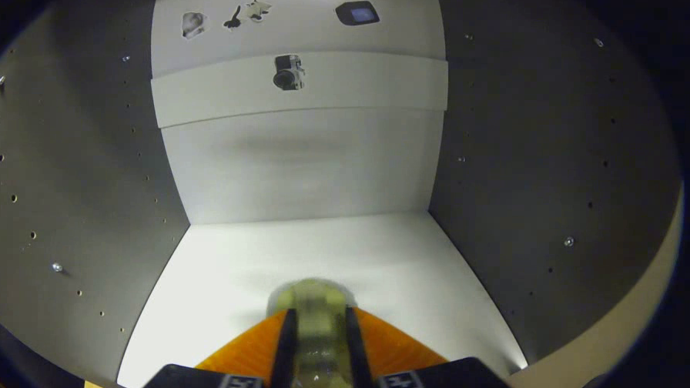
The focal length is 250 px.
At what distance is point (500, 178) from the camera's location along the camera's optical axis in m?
0.196

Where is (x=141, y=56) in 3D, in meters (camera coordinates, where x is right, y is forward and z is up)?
(-0.210, 0.162, 0.178)

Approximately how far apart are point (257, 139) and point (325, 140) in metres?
0.075

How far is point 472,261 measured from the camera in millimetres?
239

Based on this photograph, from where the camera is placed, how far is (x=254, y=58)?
21.4 centimetres

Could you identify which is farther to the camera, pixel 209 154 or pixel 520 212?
pixel 209 154

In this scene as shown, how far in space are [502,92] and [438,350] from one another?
0.824 feet

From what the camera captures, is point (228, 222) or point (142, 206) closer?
point (142, 206)

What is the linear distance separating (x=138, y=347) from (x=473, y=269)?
340mm

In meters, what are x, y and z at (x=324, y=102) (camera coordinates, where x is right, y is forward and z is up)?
(-0.020, 0.252, 0.111)

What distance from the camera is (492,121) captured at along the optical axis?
197 mm

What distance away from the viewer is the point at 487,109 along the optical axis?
0.200 m

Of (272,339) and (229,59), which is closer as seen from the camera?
(272,339)

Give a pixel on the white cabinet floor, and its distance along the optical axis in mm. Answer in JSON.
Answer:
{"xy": [299, 252], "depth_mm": 264}

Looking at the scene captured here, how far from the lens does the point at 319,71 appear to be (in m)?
0.233

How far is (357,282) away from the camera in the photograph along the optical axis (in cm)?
22.7

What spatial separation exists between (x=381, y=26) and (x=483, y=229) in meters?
0.267

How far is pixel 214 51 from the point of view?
19.9 centimetres
